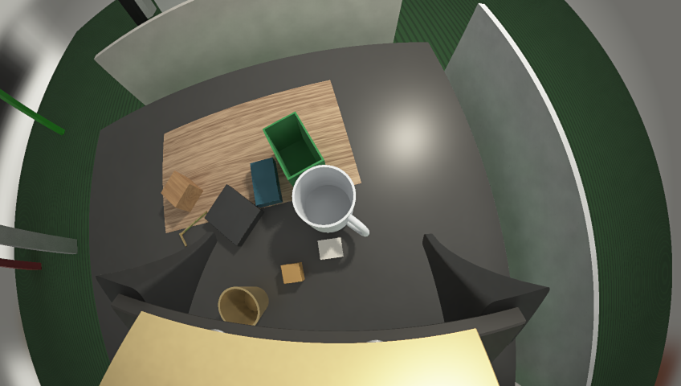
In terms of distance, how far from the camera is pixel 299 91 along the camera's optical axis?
45.6 centimetres

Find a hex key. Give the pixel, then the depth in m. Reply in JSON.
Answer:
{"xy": [190, 226], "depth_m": 0.392}

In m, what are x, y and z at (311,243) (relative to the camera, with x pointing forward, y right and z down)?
(0.389, -0.046, 0.082)

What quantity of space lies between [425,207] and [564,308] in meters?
0.38

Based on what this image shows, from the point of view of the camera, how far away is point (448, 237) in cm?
38.8

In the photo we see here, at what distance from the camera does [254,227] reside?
393 mm

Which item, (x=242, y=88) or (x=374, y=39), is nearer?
(x=242, y=88)

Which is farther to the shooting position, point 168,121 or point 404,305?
point 168,121

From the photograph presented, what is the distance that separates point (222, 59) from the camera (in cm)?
65.2

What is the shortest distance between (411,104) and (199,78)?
72.5 cm

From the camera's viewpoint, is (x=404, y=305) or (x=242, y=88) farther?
(x=242, y=88)

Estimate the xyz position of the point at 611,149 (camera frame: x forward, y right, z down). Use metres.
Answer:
(1.198, 2.494, -0.403)

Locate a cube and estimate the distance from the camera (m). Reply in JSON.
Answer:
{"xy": [292, 273], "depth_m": 0.350}

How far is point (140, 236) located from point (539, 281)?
2.840 feet

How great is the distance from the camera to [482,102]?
50.2cm

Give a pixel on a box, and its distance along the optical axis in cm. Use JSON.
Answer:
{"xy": [234, 215], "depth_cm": 37.7}

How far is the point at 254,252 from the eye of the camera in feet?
1.26

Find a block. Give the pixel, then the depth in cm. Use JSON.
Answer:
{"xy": [330, 248], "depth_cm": 35.5}

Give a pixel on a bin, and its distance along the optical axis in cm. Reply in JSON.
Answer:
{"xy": [292, 146], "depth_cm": 42.4}

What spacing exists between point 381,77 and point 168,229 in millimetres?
532

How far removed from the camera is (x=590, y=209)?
3.549 ft

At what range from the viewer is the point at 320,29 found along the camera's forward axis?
0.64 metres

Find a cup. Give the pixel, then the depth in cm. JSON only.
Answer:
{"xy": [242, 305], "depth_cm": 35.2}
